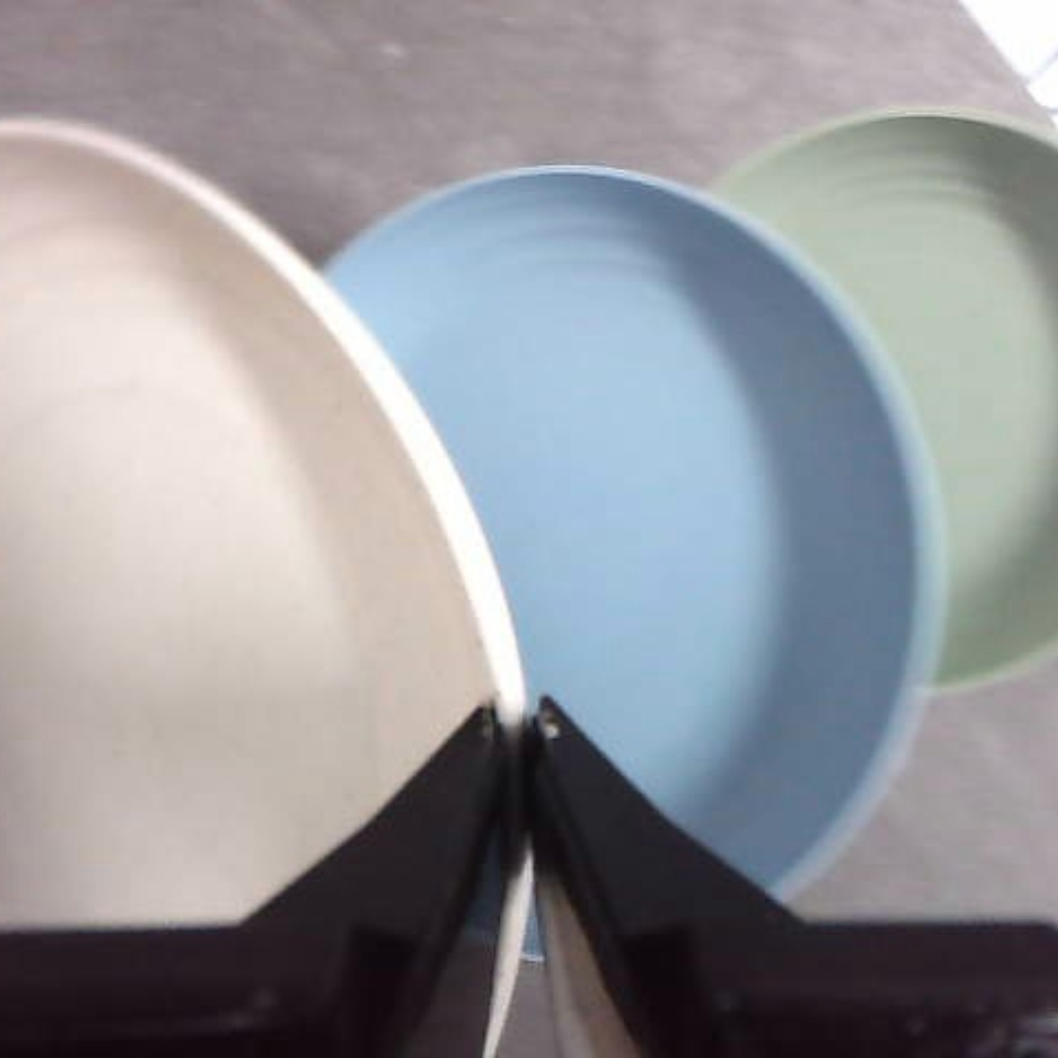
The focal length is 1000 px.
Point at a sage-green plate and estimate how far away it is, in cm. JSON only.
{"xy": [1032, 314], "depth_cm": 33.1}
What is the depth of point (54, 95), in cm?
40.0
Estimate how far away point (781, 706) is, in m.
0.240
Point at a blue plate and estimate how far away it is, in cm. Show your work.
Pixel: (673, 428)
Opposite edges: (535, 170), (852, 829)
Size in the image = sqrt((852 - 535)**2 + (829 - 170)**2) = 731 px
True size ~ 17.3 cm
Depth = focal length * true size / size in the image = 1000 * 17.3 / 731 = 23.7 cm
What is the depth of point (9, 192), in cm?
15.3
